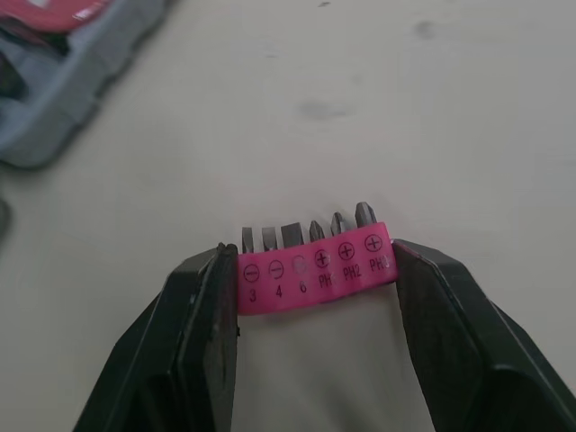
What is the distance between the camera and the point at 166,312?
6.4cm

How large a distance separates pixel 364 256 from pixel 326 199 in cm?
3.2

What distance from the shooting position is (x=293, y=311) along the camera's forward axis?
106 mm

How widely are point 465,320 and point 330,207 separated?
63 mm

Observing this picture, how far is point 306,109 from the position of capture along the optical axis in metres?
0.14

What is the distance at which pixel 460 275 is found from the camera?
0.07 m

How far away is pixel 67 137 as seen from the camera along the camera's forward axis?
14.6cm

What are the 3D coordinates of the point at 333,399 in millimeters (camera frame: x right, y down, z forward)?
(13, 52, 100)

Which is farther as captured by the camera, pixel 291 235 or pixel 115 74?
pixel 115 74

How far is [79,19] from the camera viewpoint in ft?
0.43

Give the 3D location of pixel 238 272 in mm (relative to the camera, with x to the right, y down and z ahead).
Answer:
(-13, 15, 94)

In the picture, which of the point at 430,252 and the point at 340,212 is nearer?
the point at 430,252

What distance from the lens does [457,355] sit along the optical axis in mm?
63

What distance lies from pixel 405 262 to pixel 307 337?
0.124ft

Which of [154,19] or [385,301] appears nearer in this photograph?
[385,301]

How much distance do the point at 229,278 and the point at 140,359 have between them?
0.03 metres

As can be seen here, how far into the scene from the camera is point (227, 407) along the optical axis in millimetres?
73

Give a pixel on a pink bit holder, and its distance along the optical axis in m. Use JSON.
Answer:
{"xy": [310, 266], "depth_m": 0.094}
